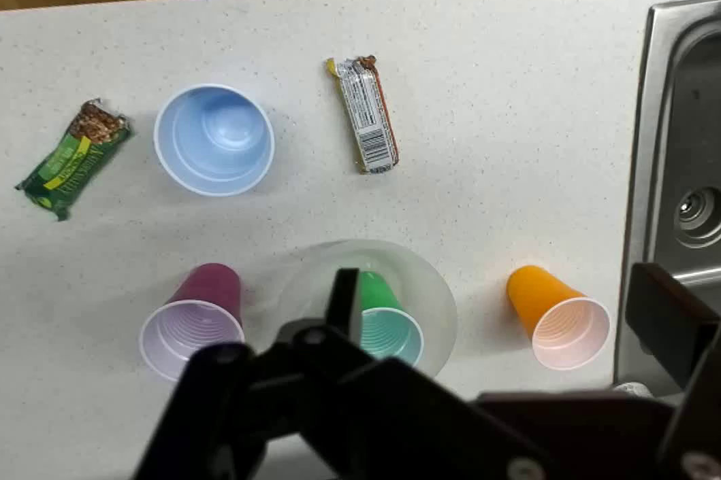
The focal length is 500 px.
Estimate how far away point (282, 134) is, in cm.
52.2
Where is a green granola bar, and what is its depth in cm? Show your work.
Pixel: (70, 166)
Opposite edges: (38, 206), (110, 112)
Size in pixels = sqrt((110 - 38)**2 + (206 - 112)**2) = 118 px
Real size ~ 12.1 cm
Depth = focal length * real size / size in pixels = 500 * 12.1 / 118 = 51.3 cm
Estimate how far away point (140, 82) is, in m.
0.48
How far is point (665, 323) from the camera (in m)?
0.14
